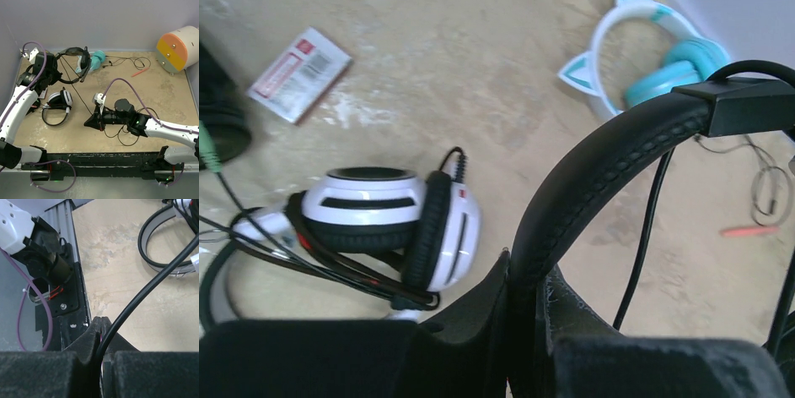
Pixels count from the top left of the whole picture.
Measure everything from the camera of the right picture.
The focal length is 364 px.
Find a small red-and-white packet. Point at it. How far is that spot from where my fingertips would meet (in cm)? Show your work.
Where the fingertips would meet: pixel (531, 260), depth ≈ 14.8 cm
Small red-and-white packet: pixel (297, 63), depth ≈ 29.6 cm
Forward = object depth − fingertip depth = 29.6 − 14.8 = 14.8 cm
Right of the fingertips ≈ -20.1 cm
Down from the fingertips ≈ -13.7 cm
Total distance = √(forward² + right² + down²) = √(14.8² + (-20.1)² + (-13.7)²) = 28.5 cm
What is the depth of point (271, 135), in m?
0.30
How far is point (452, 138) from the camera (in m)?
0.37
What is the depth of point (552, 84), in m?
0.42
